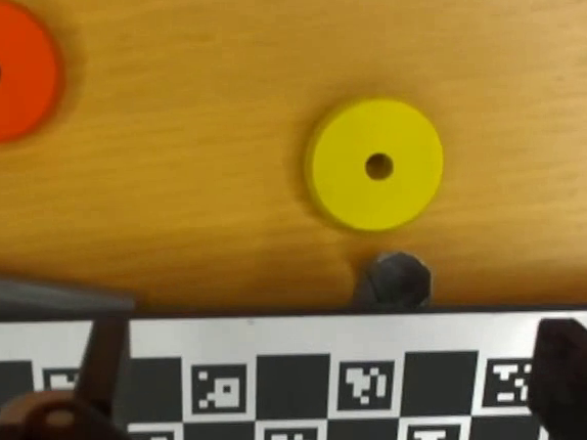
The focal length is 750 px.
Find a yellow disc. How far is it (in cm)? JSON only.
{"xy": [373, 149], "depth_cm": 20.1}
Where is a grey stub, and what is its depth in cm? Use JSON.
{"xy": [396, 277], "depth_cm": 21.1}
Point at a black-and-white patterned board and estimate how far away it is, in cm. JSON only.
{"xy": [350, 410], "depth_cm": 20.8}
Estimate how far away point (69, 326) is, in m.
0.198
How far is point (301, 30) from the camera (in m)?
0.201
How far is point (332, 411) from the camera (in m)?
0.208
